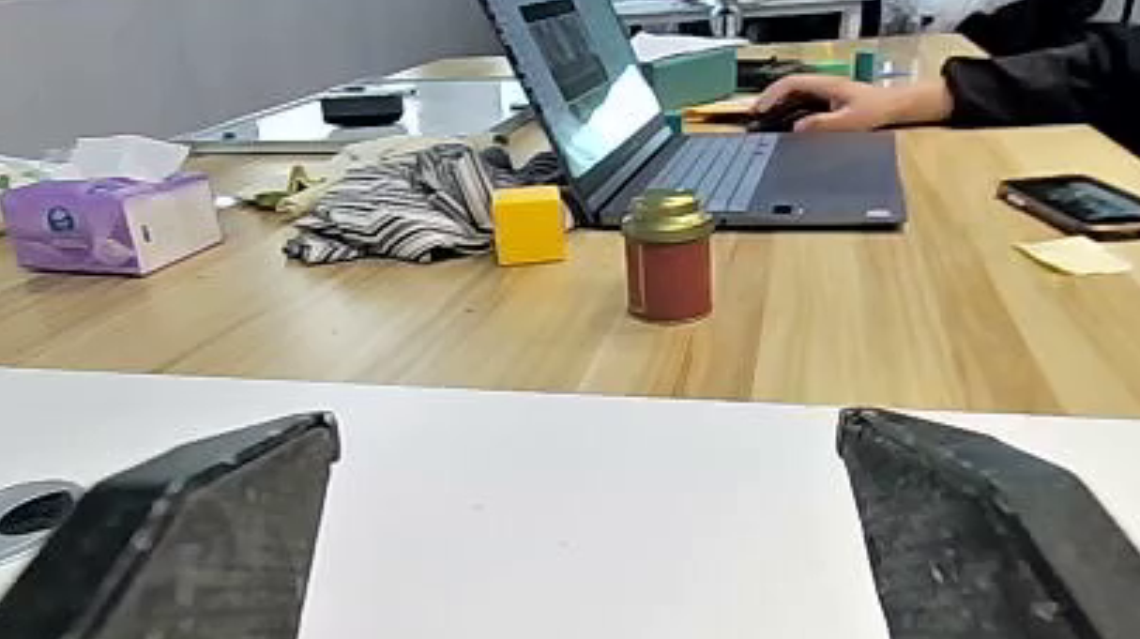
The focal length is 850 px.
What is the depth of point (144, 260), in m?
0.660
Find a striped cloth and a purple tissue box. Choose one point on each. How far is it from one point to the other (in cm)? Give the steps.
Striped cloth: at (418, 209), depth ≈ 67.5 cm
Purple tissue box: at (122, 226), depth ≈ 64.4 cm
Gap across the image ≈ 21.8 cm
Depth gap = 67.5 − 64.4 = 3.1 cm
Total distance = √(gap across the image² + depth gap²) = √(21.8² + 3.1²) = 22.0 cm
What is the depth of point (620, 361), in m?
0.479
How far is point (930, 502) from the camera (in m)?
0.079
